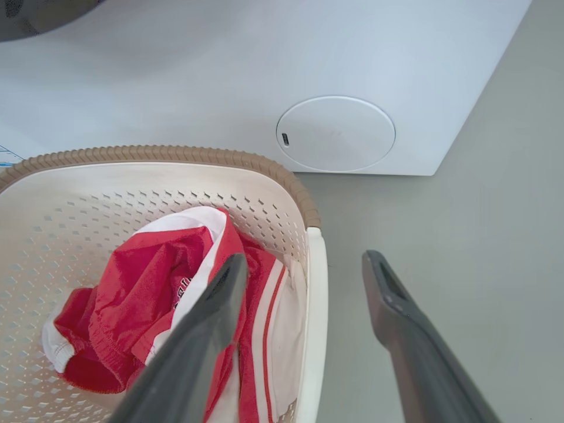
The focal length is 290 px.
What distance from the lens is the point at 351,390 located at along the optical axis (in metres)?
0.246

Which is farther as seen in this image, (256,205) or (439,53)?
(256,205)

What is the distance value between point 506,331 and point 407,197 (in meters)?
0.147

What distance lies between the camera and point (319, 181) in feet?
1.059

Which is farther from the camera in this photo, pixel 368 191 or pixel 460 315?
pixel 368 191

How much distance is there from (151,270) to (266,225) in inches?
4.17

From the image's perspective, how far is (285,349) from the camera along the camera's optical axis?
0.757 feet

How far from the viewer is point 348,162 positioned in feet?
0.932

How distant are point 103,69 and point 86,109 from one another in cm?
7.5

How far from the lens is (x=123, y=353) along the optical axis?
237 mm

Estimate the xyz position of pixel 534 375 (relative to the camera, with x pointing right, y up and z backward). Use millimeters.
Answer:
(209, -135, -217)

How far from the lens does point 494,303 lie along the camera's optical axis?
24.3 cm

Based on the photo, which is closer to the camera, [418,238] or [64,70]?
[64,70]

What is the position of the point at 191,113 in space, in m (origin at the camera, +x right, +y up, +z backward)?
(-0.077, 0.084, -0.251)

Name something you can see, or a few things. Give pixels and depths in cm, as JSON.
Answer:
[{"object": "white washer", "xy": [217, 76], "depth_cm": 20.5}]

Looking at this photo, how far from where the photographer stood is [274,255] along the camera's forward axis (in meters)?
0.258

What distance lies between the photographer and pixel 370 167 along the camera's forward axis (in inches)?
11.34

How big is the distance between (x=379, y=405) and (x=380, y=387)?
0.014 metres
